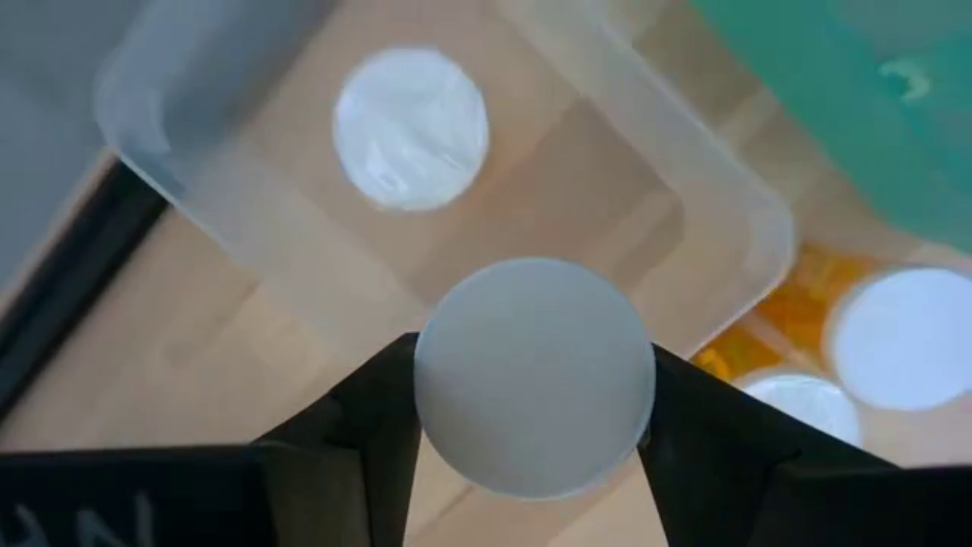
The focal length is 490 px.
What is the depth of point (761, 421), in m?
0.07
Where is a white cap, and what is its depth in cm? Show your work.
Position in the image: (535, 354)
Edges: (528, 497), (541, 259)
Span in pixels = sqrt((541 - 528)^2 + (497 - 259)^2) = 238 px
Physical span: about 4.4 cm
Distance from the camera = focal length * physical span / span in pixels = 490 * 4.4 / 238 = 9.1 cm
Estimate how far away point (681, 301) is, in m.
0.22
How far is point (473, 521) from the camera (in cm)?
26.0
